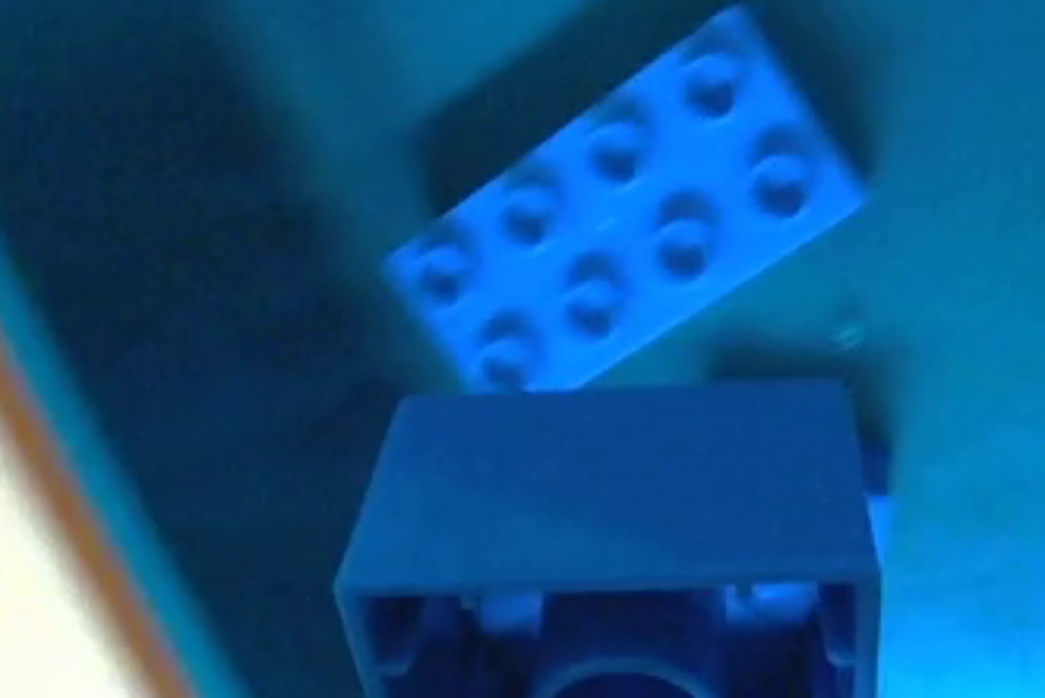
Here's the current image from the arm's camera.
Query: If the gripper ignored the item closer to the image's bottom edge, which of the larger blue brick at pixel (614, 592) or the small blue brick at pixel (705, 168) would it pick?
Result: the small blue brick
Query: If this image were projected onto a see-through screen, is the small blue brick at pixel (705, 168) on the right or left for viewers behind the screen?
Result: left
